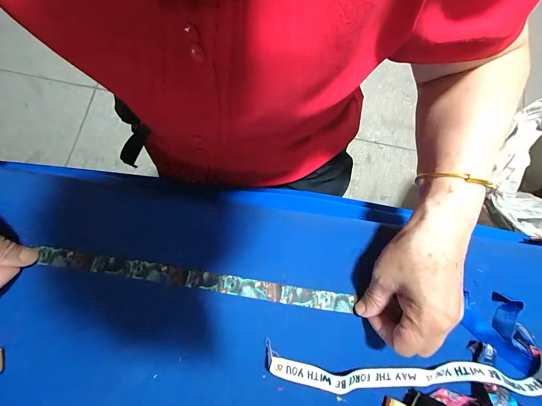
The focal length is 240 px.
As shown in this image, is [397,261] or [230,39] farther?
[397,261]

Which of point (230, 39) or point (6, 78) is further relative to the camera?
point (6, 78)

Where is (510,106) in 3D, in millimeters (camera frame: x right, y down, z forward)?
(245, -98, 243)

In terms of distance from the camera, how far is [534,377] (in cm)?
25.5

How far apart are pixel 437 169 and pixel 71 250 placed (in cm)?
41.2

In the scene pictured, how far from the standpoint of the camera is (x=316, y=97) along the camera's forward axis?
0.207m

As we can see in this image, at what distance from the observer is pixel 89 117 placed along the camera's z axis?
3.602ft

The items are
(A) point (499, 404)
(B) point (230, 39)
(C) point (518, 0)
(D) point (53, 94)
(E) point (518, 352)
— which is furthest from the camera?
(D) point (53, 94)

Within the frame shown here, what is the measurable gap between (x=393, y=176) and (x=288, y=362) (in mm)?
1036

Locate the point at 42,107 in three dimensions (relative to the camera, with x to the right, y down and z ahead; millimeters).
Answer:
(-1136, -476, 1180)

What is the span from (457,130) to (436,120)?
0.034 meters

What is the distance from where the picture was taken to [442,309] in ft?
0.634

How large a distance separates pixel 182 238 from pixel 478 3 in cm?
35.5

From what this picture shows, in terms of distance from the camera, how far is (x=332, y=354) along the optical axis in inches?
10.42

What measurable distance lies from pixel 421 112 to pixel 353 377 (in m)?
0.324

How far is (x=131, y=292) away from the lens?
0.885ft

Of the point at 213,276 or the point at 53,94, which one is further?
the point at 53,94

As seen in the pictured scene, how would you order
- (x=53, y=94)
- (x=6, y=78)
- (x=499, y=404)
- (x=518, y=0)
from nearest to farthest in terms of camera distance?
(x=518, y=0) < (x=499, y=404) < (x=6, y=78) < (x=53, y=94)

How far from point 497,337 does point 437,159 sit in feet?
0.679

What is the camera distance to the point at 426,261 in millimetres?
201

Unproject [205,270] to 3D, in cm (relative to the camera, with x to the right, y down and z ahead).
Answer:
(-7.7, 7.8, 27.6)

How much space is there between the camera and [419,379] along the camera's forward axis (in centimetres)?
25.5

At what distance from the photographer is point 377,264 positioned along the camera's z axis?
0.237 m
